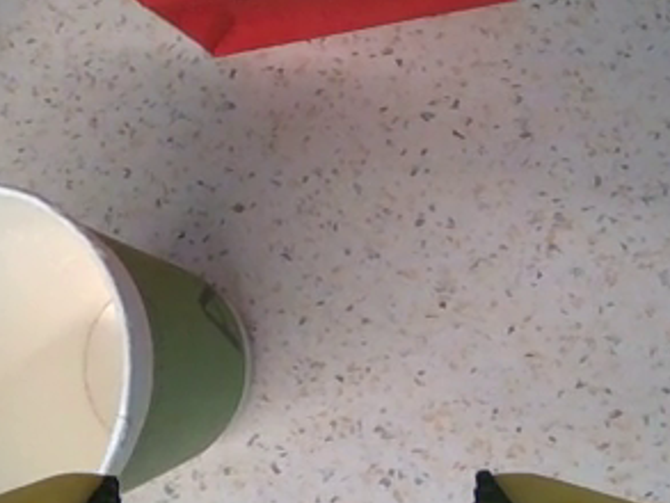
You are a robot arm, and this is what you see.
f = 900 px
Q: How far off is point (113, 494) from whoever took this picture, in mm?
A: 93 mm
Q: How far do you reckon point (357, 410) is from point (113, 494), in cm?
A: 20.1 cm
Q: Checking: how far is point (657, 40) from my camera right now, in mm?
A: 276 mm
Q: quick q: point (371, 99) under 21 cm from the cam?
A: no
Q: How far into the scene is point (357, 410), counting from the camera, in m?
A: 0.290 m
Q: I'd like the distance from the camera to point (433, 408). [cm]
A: 28.3 cm
